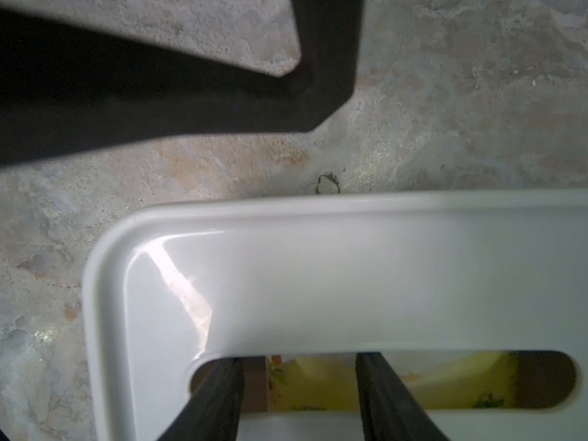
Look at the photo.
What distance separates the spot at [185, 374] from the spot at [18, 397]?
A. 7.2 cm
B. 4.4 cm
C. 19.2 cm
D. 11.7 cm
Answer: C
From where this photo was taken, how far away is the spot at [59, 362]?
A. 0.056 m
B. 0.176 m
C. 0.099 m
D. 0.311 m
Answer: B
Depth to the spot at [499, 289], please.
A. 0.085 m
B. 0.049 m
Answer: A
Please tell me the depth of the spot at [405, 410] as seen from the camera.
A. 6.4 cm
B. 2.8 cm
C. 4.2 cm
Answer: A
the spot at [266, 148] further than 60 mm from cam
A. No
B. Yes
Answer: B
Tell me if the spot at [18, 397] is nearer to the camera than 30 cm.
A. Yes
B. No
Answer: A
